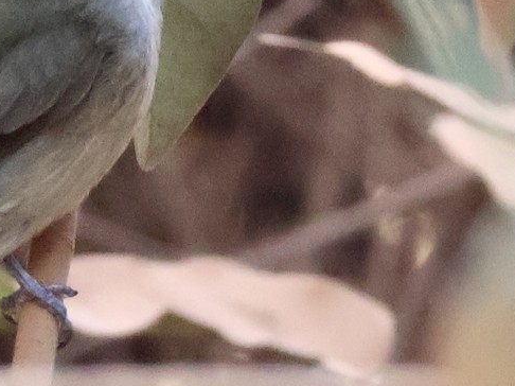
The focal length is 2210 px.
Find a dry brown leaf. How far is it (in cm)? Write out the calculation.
Location: (234, 305)
Opposite edges: (69, 280), (392, 331)
Span in pixels = sqrt((392 - 69)**2 + (331 - 280)**2) = 327 px
Actual span ~ 6.2 cm
Distance from the camera = focal length * actual span / span in pixels = 2210 * 6.2 / 327 = 41.9 cm
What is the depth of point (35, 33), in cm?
42.7
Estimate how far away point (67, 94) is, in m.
0.42
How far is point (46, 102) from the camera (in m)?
0.42
